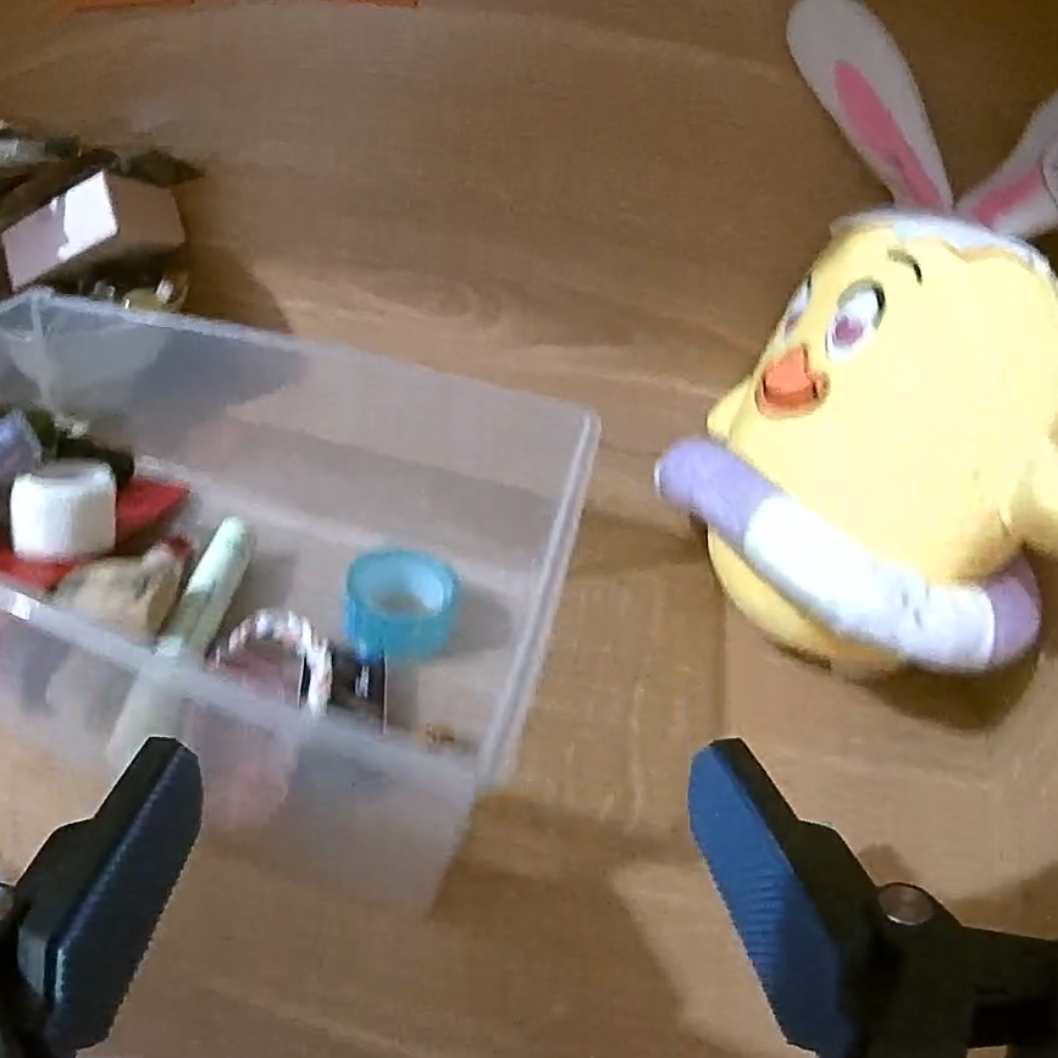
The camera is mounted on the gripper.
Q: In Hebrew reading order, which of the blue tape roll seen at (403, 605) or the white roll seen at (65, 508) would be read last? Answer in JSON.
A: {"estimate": "the white roll"}
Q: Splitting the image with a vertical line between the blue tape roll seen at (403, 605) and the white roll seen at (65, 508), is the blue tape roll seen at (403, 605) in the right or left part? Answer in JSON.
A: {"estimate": "right"}
